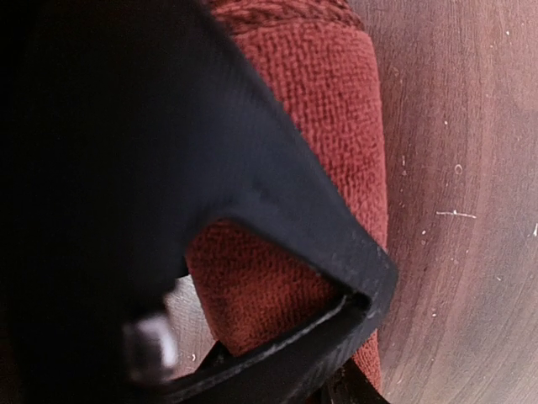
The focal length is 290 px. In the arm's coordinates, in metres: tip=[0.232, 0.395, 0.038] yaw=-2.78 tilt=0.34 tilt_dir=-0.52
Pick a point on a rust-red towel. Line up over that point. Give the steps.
Rust-red towel: pixel (308, 48)
Spot straight below the gripper: (291, 313)
Error right in the picture ≈ 0.013 m
Error up in the picture ≈ 0.096 m
Picture right, in the arm's axes = (cos(yaw), sin(yaw)) = (cos(-2.78), sin(-2.78)) = (-0.935, -0.354)
Picture up, in the arm's axes = (-sin(yaw), cos(yaw)) = (0.354, -0.935)
Move = error right × picture right + error up × picture up = 0.013 × (-0.935, -0.354) + 0.096 × (0.354, -0.935) = (0.022, -0.094) m
Target = tip + move = (0.232, 0.395) + (0.022, -0.094) = (0.254, 0.301) m
Distance to move = √(0.022² + (-0.094)²) = 0.097 m
Lined up before moving (within 0.02 m)? 0.097 ≥ 0.02, so no
